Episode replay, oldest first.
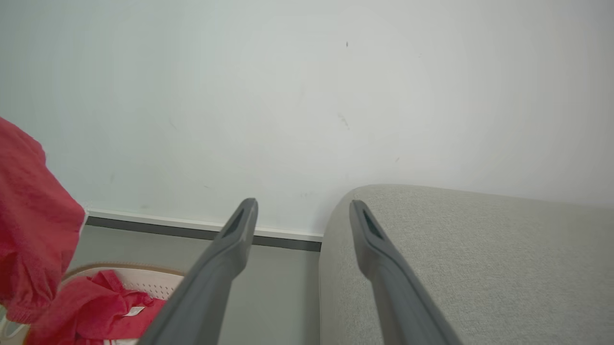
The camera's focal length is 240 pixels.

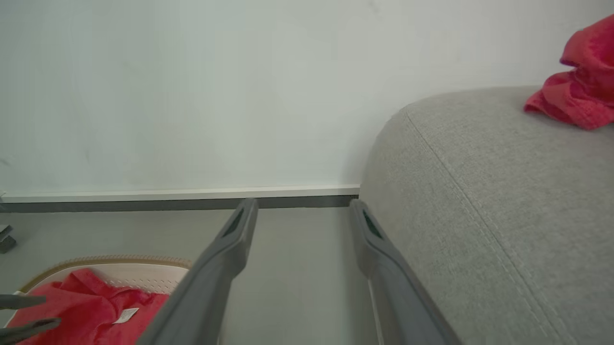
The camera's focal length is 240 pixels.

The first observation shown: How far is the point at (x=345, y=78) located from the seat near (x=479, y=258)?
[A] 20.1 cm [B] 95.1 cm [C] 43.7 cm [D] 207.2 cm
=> C
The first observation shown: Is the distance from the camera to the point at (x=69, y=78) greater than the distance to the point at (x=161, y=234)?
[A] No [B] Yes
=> A
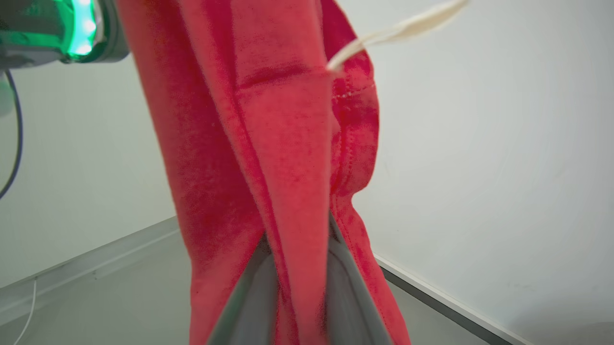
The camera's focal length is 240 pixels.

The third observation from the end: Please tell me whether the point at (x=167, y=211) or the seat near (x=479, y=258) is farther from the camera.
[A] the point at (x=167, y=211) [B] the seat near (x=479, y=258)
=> A
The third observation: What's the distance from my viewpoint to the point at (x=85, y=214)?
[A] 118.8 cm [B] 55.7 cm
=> B
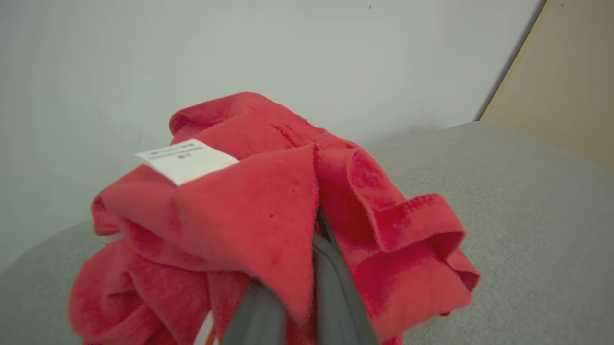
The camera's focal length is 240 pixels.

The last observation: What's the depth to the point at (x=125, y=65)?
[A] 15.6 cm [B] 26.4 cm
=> B
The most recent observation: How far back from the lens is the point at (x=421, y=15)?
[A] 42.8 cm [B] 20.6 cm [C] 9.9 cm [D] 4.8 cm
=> A
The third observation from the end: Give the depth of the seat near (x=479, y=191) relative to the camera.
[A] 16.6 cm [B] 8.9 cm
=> A
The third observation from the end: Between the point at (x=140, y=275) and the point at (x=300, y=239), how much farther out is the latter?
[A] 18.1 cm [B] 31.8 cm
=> A
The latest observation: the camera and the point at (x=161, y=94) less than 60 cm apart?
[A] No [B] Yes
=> B
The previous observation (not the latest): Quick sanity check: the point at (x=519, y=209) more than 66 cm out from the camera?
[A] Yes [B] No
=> B
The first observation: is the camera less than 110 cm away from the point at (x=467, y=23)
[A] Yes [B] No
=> A
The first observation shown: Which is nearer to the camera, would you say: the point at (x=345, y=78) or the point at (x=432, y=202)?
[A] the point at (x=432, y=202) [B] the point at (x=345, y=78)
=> A
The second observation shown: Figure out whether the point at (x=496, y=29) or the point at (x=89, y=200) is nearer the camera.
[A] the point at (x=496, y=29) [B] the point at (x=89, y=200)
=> A
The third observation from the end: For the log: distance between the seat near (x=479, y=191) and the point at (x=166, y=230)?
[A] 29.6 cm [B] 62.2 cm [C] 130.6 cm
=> B
